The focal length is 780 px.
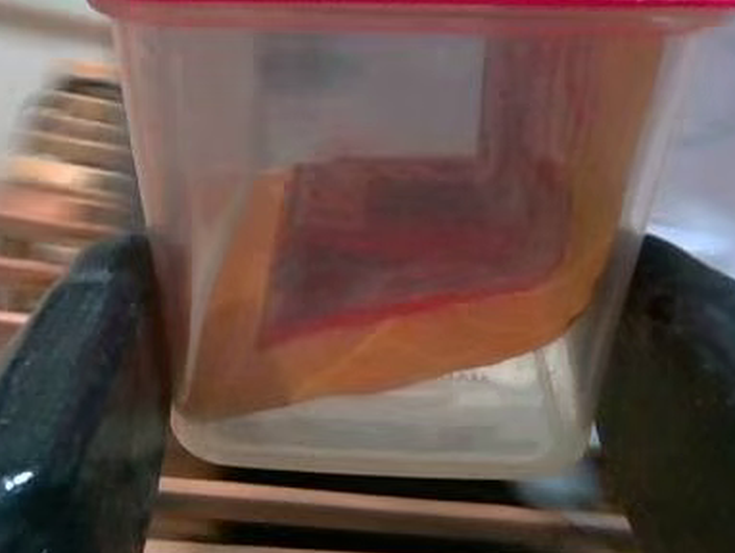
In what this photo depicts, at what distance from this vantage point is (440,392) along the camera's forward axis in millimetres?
96

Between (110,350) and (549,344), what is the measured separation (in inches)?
1.91

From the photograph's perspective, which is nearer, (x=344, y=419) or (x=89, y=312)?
(x=89, y=312)

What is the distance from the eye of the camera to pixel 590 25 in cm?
6.7

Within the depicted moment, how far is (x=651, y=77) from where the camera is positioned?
7.1cm

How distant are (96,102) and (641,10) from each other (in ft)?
1.825

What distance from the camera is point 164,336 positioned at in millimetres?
88

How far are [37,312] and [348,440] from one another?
0.043 meters

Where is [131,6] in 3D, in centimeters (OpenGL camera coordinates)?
(-2.0, 2.3, -6.3)

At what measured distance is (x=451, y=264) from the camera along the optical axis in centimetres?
8.5

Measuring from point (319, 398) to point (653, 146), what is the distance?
4.8 cm

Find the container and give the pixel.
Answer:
(411, 135)

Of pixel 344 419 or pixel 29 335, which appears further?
pixel 344 419

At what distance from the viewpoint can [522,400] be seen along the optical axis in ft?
0.313

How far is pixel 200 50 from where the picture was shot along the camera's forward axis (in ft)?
0.218

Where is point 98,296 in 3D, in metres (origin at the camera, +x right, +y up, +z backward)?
(-0.027, -0.002, -0.076)

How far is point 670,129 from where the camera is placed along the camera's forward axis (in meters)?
0.075
